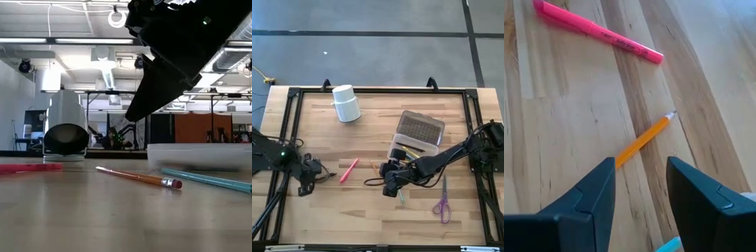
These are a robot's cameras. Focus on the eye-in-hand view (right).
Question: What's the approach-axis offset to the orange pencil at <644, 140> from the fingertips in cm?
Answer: approximately 7.7 cm

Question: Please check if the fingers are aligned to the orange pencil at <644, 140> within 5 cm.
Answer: yes

